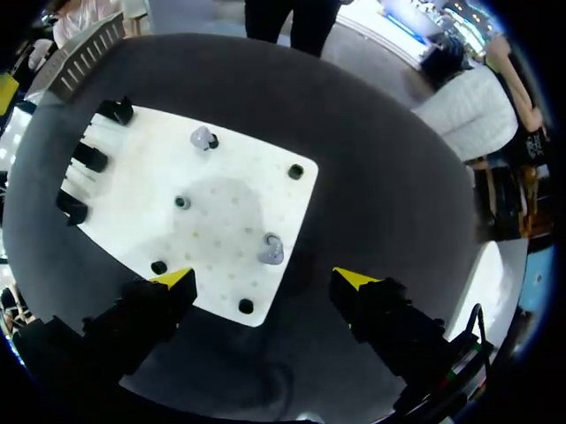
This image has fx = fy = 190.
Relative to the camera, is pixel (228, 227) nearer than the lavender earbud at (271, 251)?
No.
